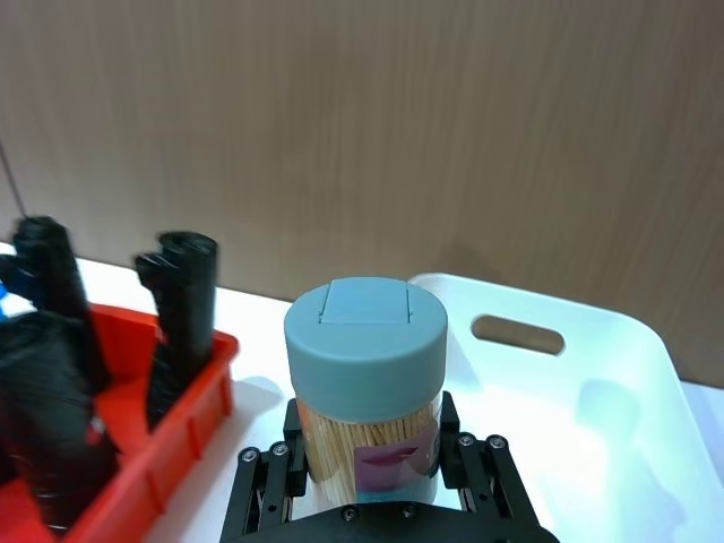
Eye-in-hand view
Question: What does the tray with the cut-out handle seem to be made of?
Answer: It seems to be made of smooth plastic.

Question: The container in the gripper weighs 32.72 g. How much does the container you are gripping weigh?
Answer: 32.72 g

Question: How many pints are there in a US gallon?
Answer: There are 8 pints in a US gallon.

Question: For my depth test, please say which of the spot at pixel (139,153) and the spot at pixel (415,120) is the farther object.
Answer: The spot at pixel (139,153).

Question: What's the range from the camera to the spot at pixel (560,98) (cm)? Roughly is fine.
Answer: It's 36 cm away.

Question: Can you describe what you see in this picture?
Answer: A black gripper is holding a clear container of thin wooden sticks with a blue-grey lid, with a red basket of black rolls on the left and an empty white tray on the right, all in front of a wood-grain panel.

Question: Is the pale blue lid at (362,330) located more distant from the camera compared to the spot at pixel (474,398)?
Answer: No.

